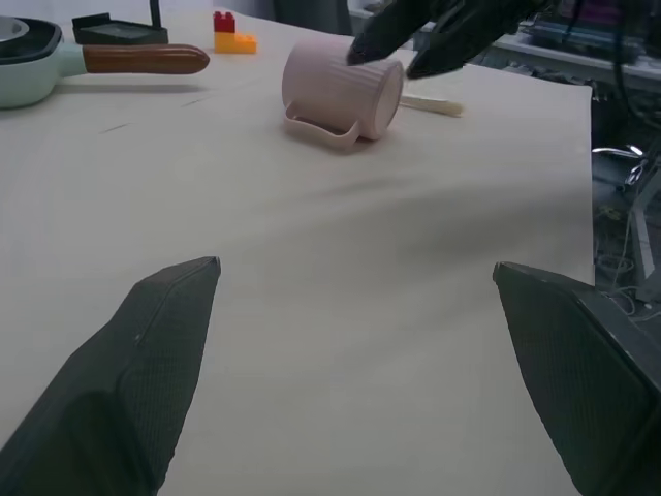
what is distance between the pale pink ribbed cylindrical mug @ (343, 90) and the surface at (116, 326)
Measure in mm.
approximately 325mm
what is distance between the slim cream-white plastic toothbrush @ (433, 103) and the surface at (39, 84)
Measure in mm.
approximately 399mm
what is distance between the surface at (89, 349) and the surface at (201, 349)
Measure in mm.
approximately 29mm
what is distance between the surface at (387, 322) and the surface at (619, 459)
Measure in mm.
approximately 149mm
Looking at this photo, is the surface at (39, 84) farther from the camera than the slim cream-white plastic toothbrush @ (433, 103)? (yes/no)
no
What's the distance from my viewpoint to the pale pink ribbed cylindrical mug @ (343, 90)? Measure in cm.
approximately 35.1cm
